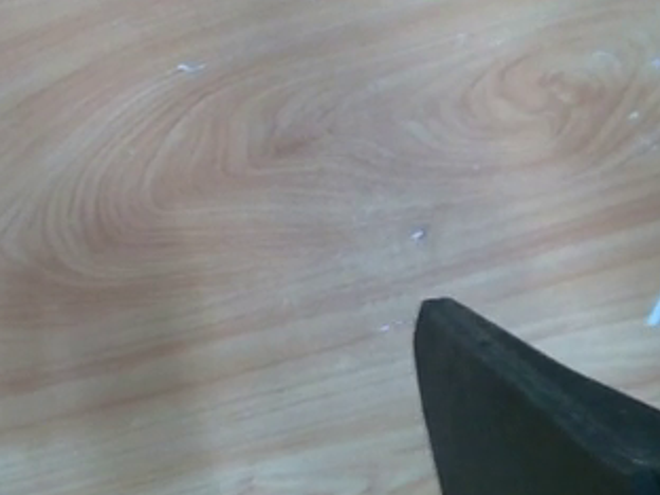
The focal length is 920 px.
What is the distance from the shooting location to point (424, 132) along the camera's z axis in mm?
252

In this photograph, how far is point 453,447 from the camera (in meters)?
0.14

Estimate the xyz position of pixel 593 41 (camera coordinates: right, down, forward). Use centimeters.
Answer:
(7.1, -5.7, 26.4)

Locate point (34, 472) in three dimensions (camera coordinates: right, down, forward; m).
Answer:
(-0.076, 0.058, 0.228)

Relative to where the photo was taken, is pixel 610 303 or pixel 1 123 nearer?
pixel 1 123

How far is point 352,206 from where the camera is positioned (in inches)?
9.75

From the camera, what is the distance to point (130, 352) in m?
0.23

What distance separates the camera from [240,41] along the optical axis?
240mm

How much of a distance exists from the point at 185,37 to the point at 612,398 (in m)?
0.16

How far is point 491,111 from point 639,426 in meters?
0.17

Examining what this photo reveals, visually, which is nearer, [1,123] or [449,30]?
[1,123]

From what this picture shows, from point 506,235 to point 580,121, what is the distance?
38 mm

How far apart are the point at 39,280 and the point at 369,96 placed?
100 mm

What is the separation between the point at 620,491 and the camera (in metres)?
0.09

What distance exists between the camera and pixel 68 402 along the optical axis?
23.0 centimetres

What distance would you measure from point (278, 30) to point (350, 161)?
0.131 ft

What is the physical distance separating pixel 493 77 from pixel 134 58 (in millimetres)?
98

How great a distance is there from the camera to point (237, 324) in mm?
240

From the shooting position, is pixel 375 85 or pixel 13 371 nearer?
pixel 13 371

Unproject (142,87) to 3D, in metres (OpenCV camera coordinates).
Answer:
(-0.049, -0.042, 0.234)

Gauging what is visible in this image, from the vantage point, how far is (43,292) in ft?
0.75
